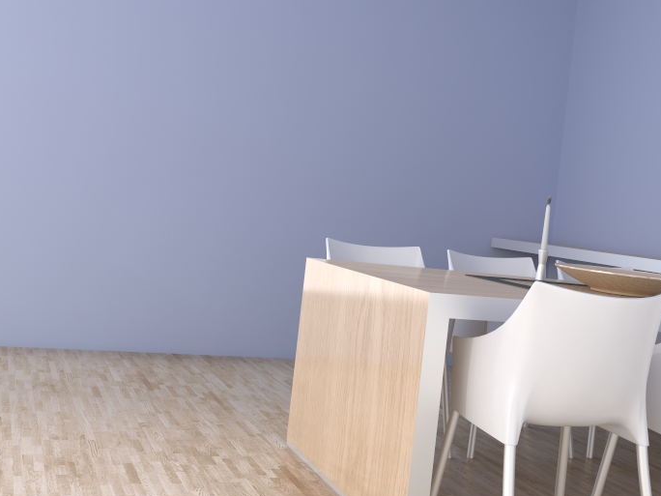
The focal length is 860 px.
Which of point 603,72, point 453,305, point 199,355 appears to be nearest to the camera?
point 453,305

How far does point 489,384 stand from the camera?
2331 millimetres

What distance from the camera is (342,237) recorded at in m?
5.18

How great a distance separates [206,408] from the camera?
373 centimetres

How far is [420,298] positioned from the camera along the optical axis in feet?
7.88

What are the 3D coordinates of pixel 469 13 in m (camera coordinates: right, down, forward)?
(0.88, -1.49, 5.37)

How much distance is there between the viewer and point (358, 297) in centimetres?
281

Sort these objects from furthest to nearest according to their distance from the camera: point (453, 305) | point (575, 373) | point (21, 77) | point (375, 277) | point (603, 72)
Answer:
point (603, 72) → point (21, 77) → point (375, 277) → point (453, 305) → point (575, 373)

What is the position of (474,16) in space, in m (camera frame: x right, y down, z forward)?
(0.91, -1.47, 5.38)

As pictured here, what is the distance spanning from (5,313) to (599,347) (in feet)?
10.9

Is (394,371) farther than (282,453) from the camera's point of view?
No

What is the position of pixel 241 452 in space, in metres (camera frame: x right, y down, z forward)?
(-0.33, 0.74, 3.16)

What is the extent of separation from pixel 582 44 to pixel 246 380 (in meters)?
3.12

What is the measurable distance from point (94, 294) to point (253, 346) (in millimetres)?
968

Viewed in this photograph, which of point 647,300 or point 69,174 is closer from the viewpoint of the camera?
point 647,300

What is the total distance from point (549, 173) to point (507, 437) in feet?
12.2

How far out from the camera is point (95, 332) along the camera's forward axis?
185 inches

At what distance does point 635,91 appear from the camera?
5075 millimetres

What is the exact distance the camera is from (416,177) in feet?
17.5

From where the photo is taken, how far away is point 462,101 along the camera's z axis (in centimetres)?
540

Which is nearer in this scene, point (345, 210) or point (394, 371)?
point (394, 371)

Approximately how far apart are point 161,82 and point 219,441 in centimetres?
225

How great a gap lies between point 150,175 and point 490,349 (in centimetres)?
286
